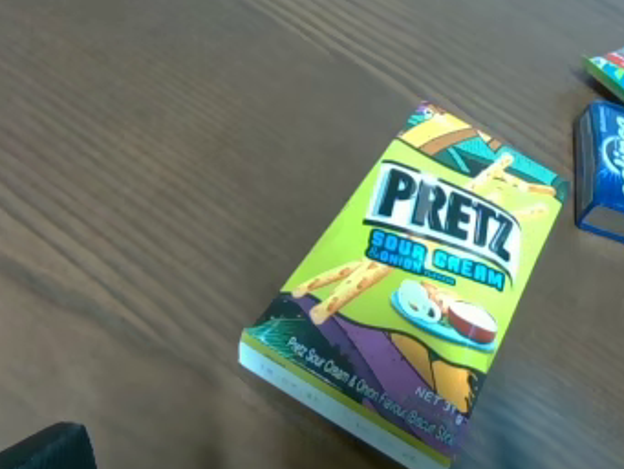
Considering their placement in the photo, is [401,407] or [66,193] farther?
[66,193]

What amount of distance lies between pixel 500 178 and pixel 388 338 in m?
0.100

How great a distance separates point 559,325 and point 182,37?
23.2 centimetres

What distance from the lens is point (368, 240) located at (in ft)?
0.712

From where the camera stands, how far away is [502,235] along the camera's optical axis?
0.231 metres

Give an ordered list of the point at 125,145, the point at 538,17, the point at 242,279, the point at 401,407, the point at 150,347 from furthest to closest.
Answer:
the point at 538,17 > the point at 125,145 > the point at 242,279 > the point at 150,347 > the point at 401,407

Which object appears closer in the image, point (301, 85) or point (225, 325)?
point (225, 325)

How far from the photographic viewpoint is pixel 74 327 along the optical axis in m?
0.212

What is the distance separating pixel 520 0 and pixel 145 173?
0.293 metres

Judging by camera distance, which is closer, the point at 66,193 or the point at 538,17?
the point at 66,193

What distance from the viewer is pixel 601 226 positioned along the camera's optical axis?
0.918ft

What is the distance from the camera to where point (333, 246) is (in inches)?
8.44

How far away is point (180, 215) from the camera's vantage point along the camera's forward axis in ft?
0.813

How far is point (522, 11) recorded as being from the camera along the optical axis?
0.395 metres

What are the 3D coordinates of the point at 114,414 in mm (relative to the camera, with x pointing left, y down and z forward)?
(64, 59, 197)

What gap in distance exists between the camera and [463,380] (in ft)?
0.626

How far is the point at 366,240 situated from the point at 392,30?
0.185 m

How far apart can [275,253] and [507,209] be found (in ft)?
0.320

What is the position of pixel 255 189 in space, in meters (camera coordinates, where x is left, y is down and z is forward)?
(0.024, -0.019, 0.263)

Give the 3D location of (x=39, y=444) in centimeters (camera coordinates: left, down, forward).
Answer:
(3.9, 3.0, 8.8)

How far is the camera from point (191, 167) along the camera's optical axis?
0.866 ft

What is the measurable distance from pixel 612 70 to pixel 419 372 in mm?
254

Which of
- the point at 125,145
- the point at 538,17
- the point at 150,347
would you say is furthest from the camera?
the point at 538,17
